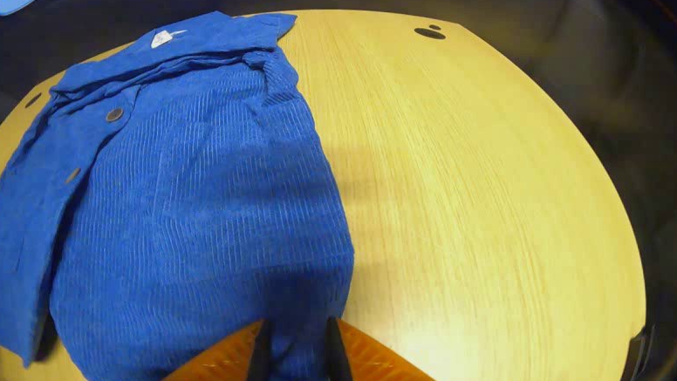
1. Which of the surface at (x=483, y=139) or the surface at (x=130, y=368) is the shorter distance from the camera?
surface at (x=130, y=368)
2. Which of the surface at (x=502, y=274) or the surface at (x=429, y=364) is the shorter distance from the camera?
surface at (x=429, y=364)
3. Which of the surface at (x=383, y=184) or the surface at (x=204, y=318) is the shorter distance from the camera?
surface at (x=204, y=318)
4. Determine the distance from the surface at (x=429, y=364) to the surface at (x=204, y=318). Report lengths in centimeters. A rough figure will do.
12
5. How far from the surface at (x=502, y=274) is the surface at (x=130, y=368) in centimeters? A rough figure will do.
23
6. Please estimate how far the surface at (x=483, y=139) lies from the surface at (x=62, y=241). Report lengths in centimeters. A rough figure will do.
35
